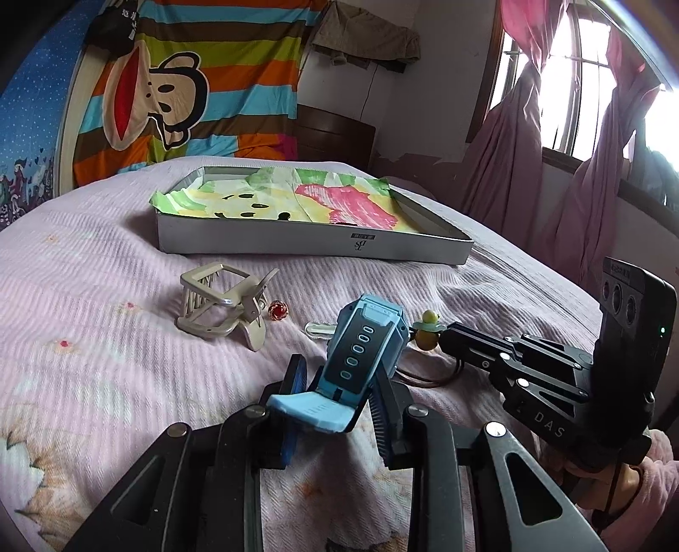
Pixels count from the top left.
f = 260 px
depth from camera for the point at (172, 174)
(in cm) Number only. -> 31.8
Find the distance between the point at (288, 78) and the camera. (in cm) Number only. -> 119.6
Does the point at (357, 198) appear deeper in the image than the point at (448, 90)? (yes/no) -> no
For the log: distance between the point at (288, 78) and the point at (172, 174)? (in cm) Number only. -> 146.6
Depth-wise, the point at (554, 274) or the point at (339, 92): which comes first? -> point at (554, 274)
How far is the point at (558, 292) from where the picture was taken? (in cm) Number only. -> 26.0
